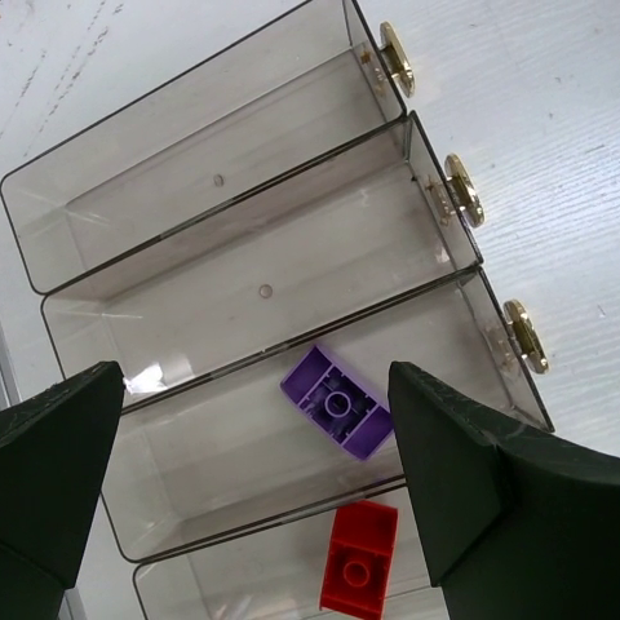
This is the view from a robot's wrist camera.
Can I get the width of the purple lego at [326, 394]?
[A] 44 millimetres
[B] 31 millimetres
[B]

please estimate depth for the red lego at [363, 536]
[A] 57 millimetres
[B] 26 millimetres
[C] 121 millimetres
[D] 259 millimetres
[D]

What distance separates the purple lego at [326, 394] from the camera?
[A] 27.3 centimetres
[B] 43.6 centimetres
[A]

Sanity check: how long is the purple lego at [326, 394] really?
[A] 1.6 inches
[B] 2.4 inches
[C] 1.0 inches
[B]

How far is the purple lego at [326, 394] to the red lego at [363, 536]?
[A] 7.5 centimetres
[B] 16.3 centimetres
[A]

